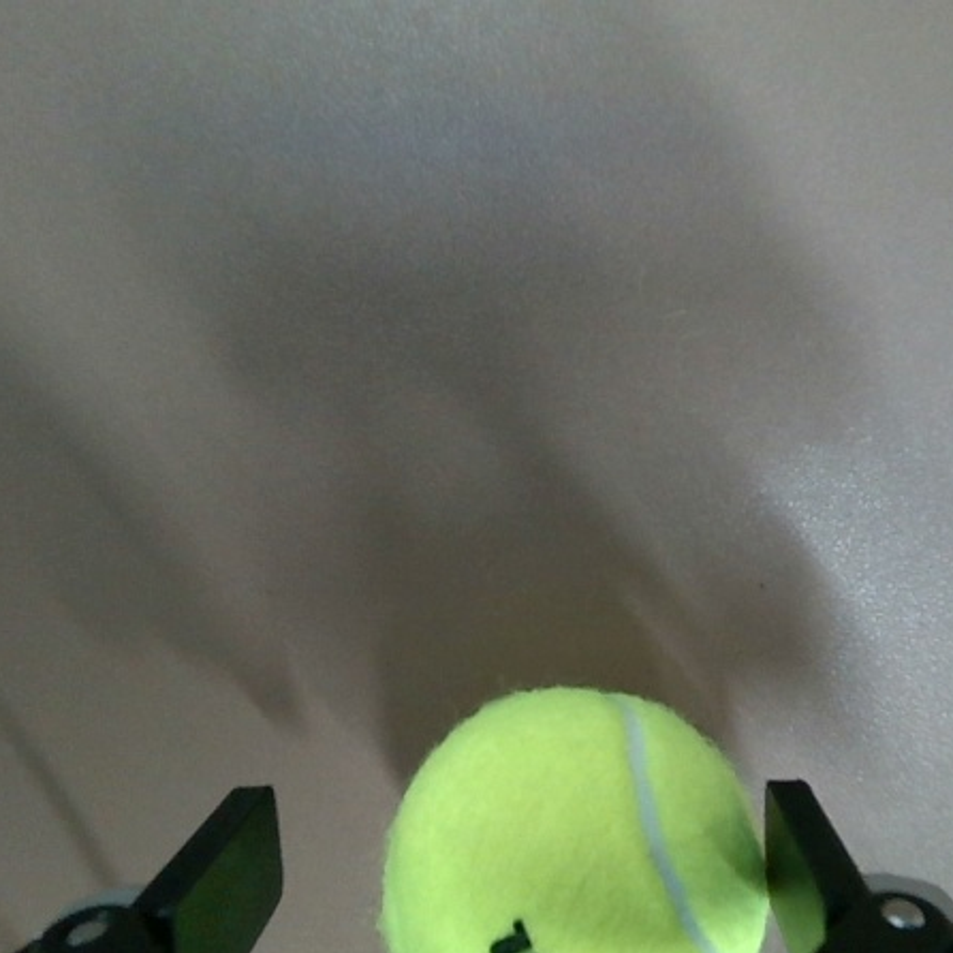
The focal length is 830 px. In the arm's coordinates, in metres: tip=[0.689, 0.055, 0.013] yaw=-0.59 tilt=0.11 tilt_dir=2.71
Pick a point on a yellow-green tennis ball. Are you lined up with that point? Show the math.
Yellow-green tennis ball: at (577, 855)
Where the gripper would land: (523, 817)
Gap right in the picture ≈ 0.015 m
Gap up in the picture ≈ 0.015 m (measured in the arm's xy plane; from this camera angle, the point appears below the landing spot)
Picture right, in the arm's axes = (cos(yaw), sin(yaw)) = (cos(-0.59), sin(-0.59)) = (0.831, -0.556)
Picture up, in the arm's axes = (-sin(yaw), cos(yaw)) = (0.556, 0.831)
Move = gap right × picture right + gap up × picture up = 0.015 × (0.831, -0.556) + 0.015 × (0.556, 0.831) = (0.021, 0.004) m
Goal = tip + move = (0.689, 0.055) + (0.021, 0.004) = (0.710, 0.059) m
Distance to move = √(0.021² + 0.004²) = 0.021 m
Lined up (within 0.02 m)? 0.021 ≥ 0.02, so no
